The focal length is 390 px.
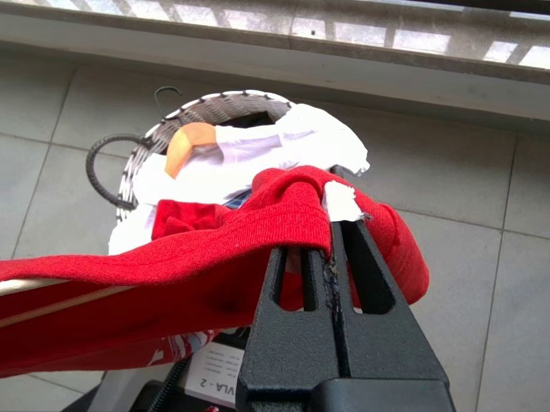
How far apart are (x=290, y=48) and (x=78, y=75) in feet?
2.343

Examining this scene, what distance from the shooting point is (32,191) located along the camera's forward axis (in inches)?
43.70

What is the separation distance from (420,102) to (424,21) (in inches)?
8.23

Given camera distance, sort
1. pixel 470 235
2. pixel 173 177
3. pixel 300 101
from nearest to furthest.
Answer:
pixel 173 177 → pixel 470 235 → pixel 300 101

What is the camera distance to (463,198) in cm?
89.5

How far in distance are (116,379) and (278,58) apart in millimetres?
711

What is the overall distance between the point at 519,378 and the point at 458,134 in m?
0.557

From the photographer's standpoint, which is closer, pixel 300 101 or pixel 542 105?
pixel 542 105

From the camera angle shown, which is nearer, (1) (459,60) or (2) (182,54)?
(1) (459,60)

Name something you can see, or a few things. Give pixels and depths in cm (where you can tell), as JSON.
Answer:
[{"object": "red cloth", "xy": [259, 229]}, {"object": "laundry basket", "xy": [223, 104], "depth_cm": 69.0}]

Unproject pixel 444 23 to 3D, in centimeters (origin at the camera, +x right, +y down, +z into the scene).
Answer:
(30.9, -33.4, 69.8)

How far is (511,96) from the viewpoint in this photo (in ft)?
2.529

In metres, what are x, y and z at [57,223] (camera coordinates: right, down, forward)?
(-0.594, 0.047, 1.077)

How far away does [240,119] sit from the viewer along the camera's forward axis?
72.1cm

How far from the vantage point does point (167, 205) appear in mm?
630

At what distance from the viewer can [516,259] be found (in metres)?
0.850

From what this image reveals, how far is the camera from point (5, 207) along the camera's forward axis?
3.665 ft

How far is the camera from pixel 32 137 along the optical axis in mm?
1142
